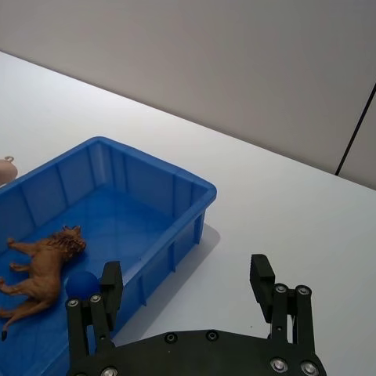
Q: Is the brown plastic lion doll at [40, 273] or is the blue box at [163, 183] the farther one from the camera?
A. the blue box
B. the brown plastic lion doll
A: A.
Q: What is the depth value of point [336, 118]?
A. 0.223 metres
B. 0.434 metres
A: B.
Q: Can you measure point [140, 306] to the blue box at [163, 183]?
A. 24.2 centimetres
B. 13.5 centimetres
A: B.
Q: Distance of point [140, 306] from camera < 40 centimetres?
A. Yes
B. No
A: A.
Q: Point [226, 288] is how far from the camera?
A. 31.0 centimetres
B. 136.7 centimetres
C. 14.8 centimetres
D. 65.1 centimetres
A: A.
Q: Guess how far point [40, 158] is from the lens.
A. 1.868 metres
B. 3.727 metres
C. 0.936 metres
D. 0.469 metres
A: D.
